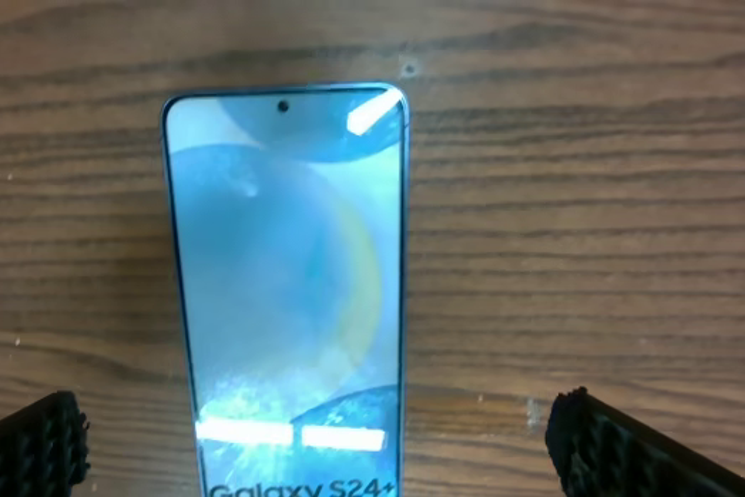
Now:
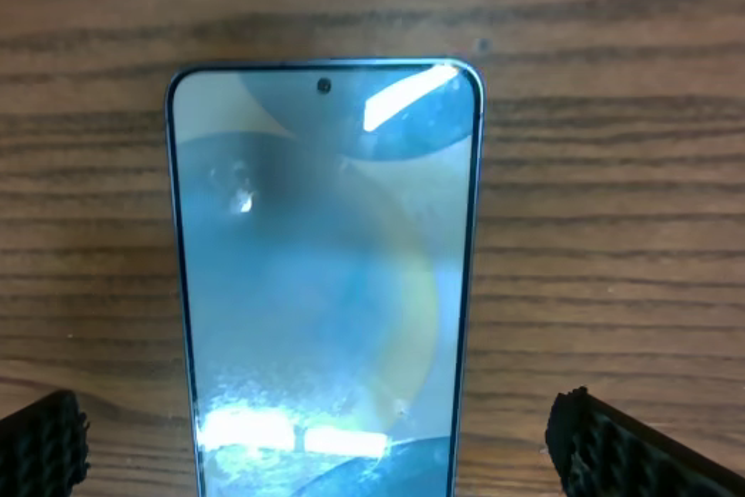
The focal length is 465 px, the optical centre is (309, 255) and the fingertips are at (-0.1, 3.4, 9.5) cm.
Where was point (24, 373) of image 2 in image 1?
[52, 342]
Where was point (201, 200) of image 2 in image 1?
[191, 201]
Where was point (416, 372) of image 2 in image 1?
[366, 333]
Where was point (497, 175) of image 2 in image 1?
[426, 172]
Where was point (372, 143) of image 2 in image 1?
[323, 149]
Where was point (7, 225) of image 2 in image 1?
[37, 221]
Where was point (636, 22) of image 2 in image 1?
[528, 49]
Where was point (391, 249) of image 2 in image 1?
[342, 236]
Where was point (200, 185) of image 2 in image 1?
[190, 189]
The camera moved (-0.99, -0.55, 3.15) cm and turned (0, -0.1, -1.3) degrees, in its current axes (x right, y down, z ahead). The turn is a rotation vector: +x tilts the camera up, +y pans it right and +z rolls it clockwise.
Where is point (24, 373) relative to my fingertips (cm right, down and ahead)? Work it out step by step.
Same point in image 1: (52, 342)
Lens distortion: small
Without the rotation = (52, 342) rotated by (0, 0.1, 1.3) degrees = (51, 336)
Parallax in y = 336 - 373 = -37 px
Pixels from centre = 336 - 255 = 81 px
Depth = (focal length * move down - pixels from centre * move ahead) / parallax = (465 * (-0.55) - 81 * 3.15) / (-37) = (-255.75 - 255.15) / (-37) = -510.9 / (-37) = 13.8 cm
Right of the camera = (x - centre x) * depth / focal length = (24 - 309) * 13.8 / 465 = -8.5 cm
Down from the camera = (y - centre y) * depth / focal length = (373 - 255) * 13.8 / 465 = 3.5 cm
Offset = (right, down, depth) - fingertips = (-8.5, 3.5, 13.8) - (-0.1, 3.4, 9.5) = (-8.4, 0.1, 4.3) cm
Would closing now pinch that exact spot? no
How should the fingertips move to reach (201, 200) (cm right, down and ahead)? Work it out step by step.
Same point in image 1: (191, 201)
Lens distortion: small
Without the rotation = (191, 201) rotated by (0, 0.1, 1.3) degrees = (193, 198)
Parallax in x = 193 - 201 = -8 px, too small to triangulate
Depth: about 11.3 cm
Right of the camera = (x - centre x) * depth / focal length = (201 - 309) * 11.3 / 465 = -2.6 cm
Down from the camera = (y - centre y) * depth / focal length = (200 - 255) * 11.3 / 465 = -1.3 cm
Offset = (right, down, depth) - fingertips = (-2.6, -1.3, 11.3) - (-0.1, 3.4, 9.5) = (-2.5, -4.7, 1.8) cm
Would closing now pinch that exact spot? no
